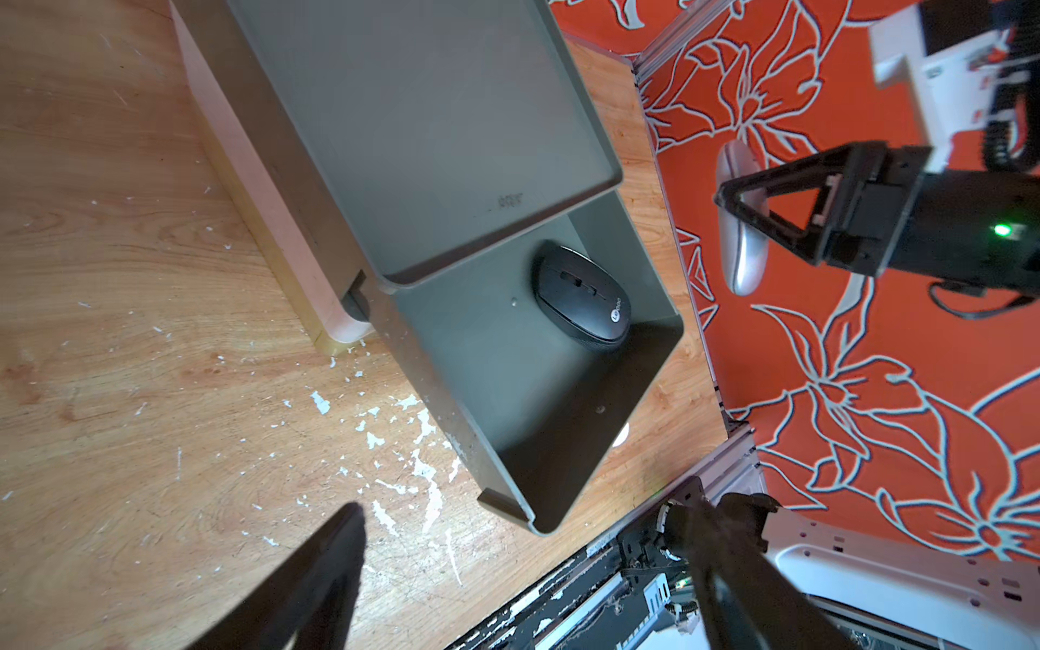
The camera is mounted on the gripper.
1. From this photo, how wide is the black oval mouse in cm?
5.9 cm
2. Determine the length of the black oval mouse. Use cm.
9.4 cm
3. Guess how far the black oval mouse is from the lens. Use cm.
28.3 cm
